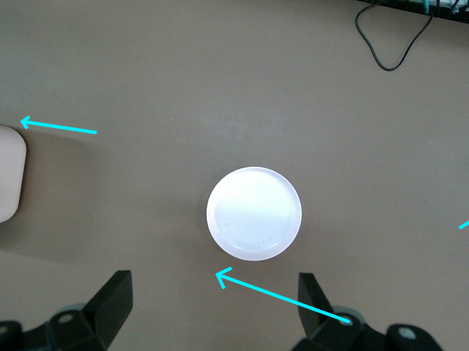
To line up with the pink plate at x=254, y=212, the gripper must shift right.
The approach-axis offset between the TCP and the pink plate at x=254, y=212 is sixteen inches.
